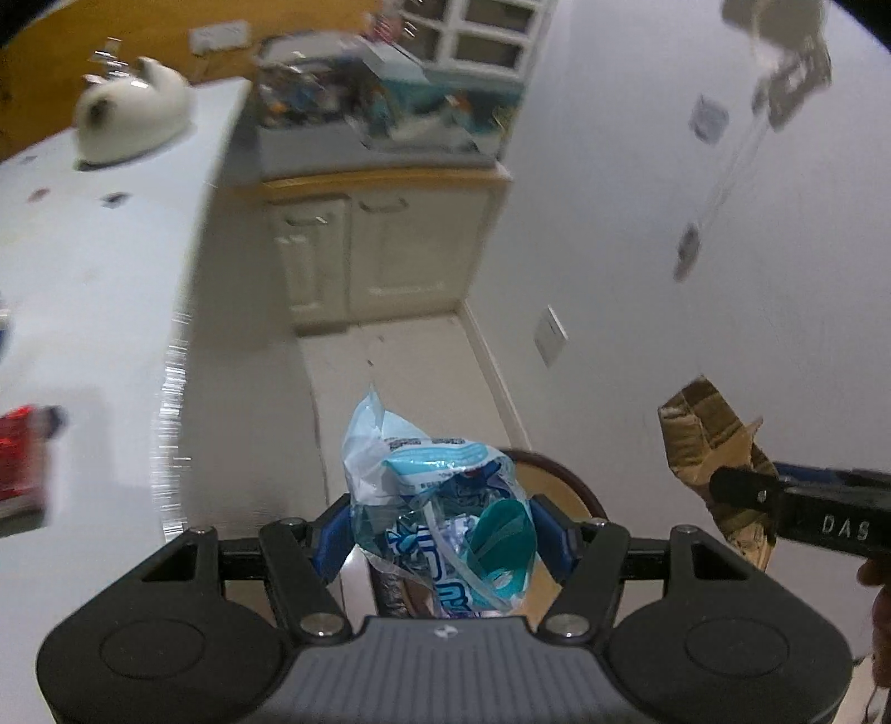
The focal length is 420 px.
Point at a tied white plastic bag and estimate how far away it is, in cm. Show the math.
Pixel: (440, 509)
Opposite edges: (403, 575), (469, 442)
Size in the image = √((469 - 403)² + (575 - 442)²) = 148 px
Real size ≈ 4.7 cm
Depth = focal length · real size / size in the image = 420 · 4.7 / 148 = 13.3 cm
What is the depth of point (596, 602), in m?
0.07
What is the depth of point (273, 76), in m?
0.66
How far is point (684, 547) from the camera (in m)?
0.08
